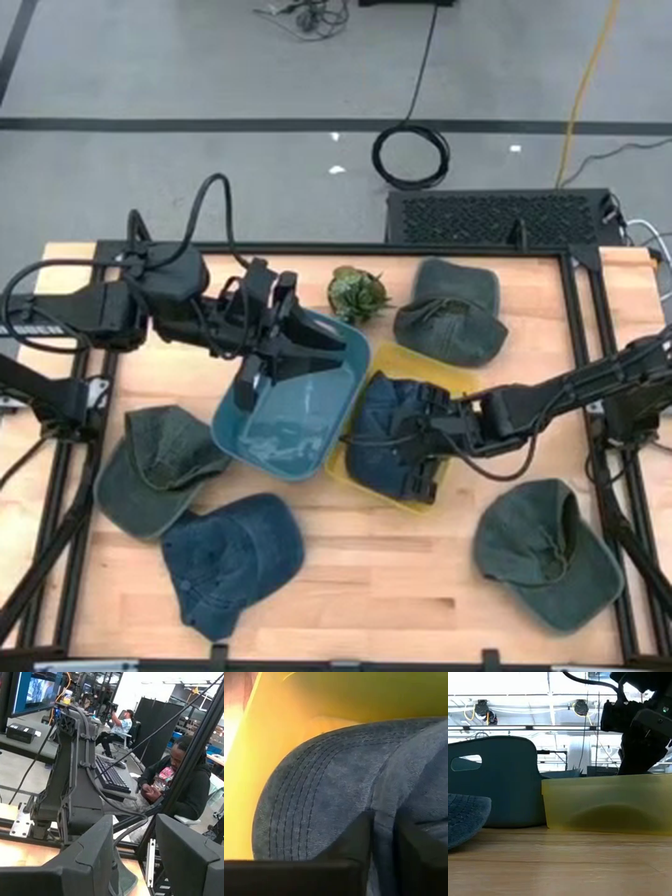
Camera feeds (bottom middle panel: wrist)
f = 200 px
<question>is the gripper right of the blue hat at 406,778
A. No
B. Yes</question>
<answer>A.</answer>
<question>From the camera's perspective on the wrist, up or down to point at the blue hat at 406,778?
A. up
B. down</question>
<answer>A.</answer>
